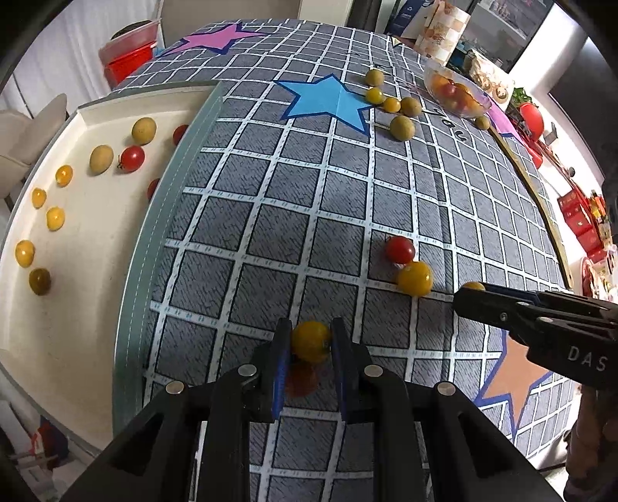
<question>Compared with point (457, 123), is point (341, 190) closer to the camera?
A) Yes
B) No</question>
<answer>A</answer>
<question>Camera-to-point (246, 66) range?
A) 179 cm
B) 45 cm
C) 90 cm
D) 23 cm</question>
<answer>D</answer>
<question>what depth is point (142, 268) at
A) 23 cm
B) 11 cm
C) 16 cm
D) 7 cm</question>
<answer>B</answer>
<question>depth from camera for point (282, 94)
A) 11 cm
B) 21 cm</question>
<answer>B</answer>
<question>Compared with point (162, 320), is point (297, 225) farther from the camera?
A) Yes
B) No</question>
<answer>A</answer>
